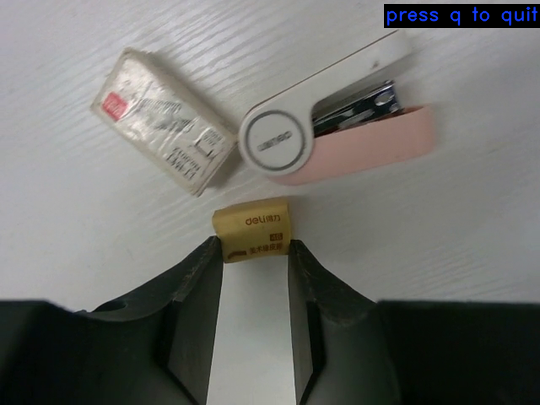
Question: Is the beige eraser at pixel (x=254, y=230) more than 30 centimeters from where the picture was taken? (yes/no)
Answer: no

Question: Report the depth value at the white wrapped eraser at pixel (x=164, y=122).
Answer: 12.7 centimeters

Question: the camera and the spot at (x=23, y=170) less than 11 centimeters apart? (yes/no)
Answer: no

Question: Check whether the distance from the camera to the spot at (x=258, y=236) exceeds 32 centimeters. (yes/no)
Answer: no

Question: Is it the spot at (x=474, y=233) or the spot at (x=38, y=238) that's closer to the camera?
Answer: the spot at (x=474, y=233)

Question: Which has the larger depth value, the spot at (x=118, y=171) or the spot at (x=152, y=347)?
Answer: the spot at (x=118, y=171)

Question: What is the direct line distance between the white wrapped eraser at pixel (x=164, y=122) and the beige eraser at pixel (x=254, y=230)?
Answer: 5.6 centimeters

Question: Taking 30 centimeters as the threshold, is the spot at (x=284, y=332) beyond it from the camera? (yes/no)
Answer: no

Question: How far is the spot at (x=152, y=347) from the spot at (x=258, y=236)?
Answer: 8.3 centimeters

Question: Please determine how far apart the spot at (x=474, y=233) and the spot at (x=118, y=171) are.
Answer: 16.1 centimeters

